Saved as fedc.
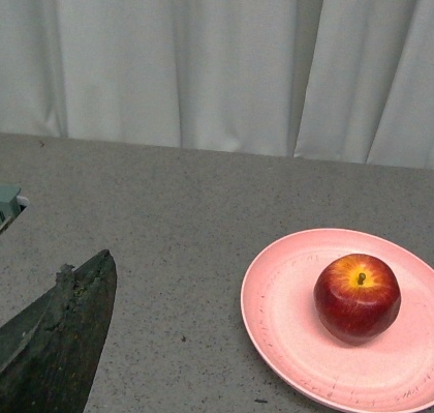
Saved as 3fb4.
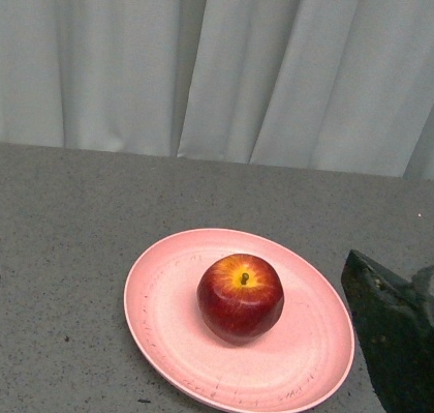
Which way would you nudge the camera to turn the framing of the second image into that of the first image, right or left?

Left

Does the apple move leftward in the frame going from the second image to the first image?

No

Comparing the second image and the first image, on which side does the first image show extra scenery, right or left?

Left

